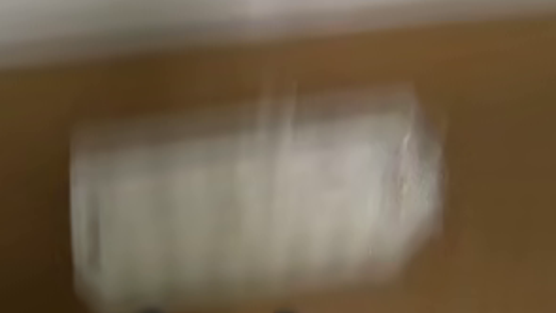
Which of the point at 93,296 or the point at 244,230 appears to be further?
the point at 244,230

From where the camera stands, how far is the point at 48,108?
39.2 cm

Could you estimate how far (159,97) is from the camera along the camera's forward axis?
0.403 m

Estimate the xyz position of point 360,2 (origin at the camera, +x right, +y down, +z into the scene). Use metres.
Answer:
(0.060, -0.113, 0.450)

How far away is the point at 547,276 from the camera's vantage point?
0.381 meters

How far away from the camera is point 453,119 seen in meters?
0.417

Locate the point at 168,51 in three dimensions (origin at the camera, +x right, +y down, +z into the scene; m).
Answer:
(-0.077, -0.073, 0.418)

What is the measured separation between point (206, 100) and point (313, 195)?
0.313ft

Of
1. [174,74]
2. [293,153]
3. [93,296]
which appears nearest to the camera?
[293,153]

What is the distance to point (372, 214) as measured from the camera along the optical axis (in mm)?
383

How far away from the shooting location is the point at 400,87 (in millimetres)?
424

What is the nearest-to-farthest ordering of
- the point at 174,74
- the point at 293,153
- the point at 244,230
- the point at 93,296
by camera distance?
1. the point at 293,153
2. the point at 93,296
3. the point at 244,230
4. the point at 174,74

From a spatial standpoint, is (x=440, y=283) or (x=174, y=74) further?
(x=174, y=74)

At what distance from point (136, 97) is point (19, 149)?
8.3 cm

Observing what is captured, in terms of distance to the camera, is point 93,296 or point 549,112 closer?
point 93,296

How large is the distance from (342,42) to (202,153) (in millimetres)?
179

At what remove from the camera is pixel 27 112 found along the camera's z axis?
15.35 inches

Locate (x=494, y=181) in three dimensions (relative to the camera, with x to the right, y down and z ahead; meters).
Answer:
(0.136, 0.015, 0.402)

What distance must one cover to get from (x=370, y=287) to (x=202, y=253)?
10.0 centimetres

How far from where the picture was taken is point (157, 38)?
0.421 meters

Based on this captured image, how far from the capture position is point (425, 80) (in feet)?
1.404

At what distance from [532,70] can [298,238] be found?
0.208 metres

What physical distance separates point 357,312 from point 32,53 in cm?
27.2
